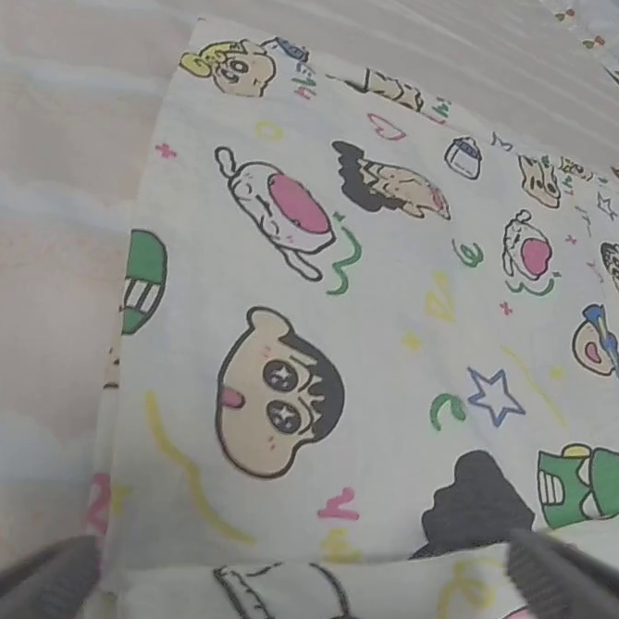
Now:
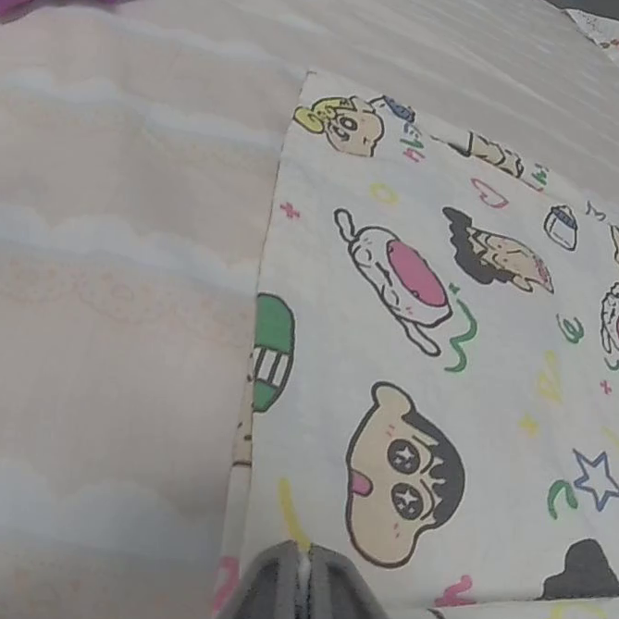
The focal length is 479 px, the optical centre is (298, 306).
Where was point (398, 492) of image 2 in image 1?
[273, 408]
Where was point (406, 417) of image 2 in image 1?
[283, 339]
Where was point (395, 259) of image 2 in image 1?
[277, 191]
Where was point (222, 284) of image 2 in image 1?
[99, 224]
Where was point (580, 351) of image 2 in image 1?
[478, 274]
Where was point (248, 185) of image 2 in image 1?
[130, 131]
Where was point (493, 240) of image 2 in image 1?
[386, 170]
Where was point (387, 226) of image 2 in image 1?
[270, 160]
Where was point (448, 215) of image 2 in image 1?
[337, 148]
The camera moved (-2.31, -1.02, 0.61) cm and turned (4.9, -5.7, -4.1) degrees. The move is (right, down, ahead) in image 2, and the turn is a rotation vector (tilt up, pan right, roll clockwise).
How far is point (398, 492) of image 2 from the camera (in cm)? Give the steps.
Match in image 1: (273, 408)
Lens distortion: too large to triangulate
Depth by eye ≈ 11.9 cm
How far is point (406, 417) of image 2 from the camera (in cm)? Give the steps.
Match in image 1: (283, 339)
Lens distortion: small
Corrected for the turn = (283, 339) rotated by (-4.9, 5.7, 4.1) degrees = (327, 381)
Shift in x = 327 - 406 = -79 px
Pixels from centre = 327 - 298 = 29 px
Depth = (focal length · move right - pixels from centre · move ahead) / shift = (479 · (-2.31) - 29 · 0.61) / (-79) = (-1106.49 - 17.69) / (-79) = -1124.18 / (-79) = 14.2 cm
